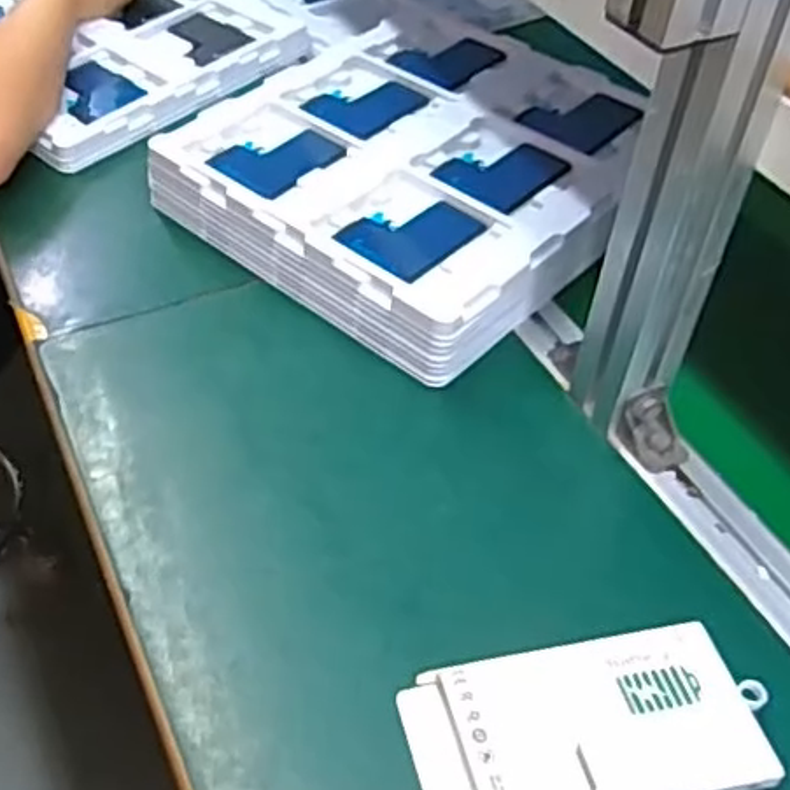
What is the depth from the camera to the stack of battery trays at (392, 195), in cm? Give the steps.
Edges: (148, 179), (640, 107)
Real span parallel to the image plane ≈ 37.5 cm
Apparent span = √((640 − 148)² + (179 − 107)²) = 497 px
Focal length ≈ 980 px
Distance = focal length × real span / apparent span = 980 × 37.5 / 497 = 73.9 cm
